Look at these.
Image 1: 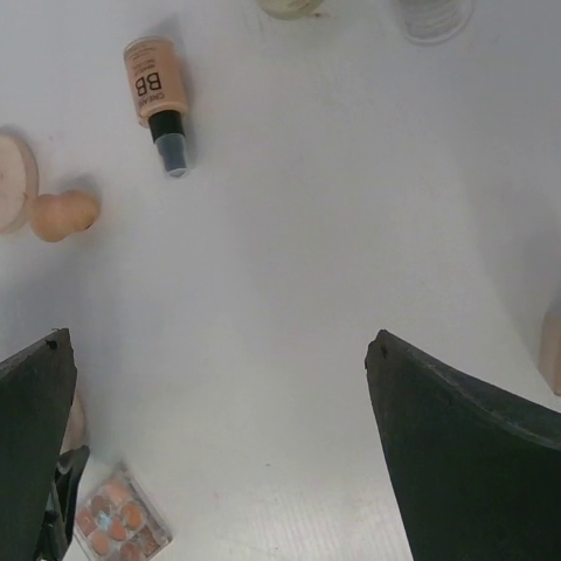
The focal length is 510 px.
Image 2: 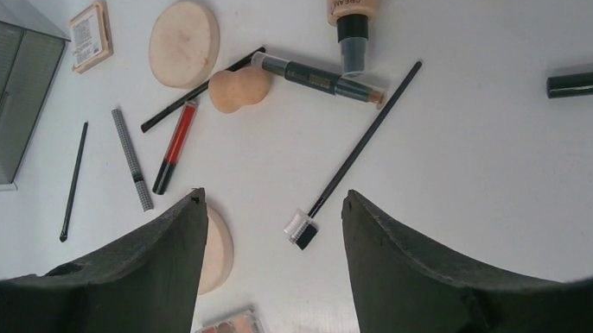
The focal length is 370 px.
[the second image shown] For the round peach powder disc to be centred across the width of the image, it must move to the right.
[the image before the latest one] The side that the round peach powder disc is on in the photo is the left.
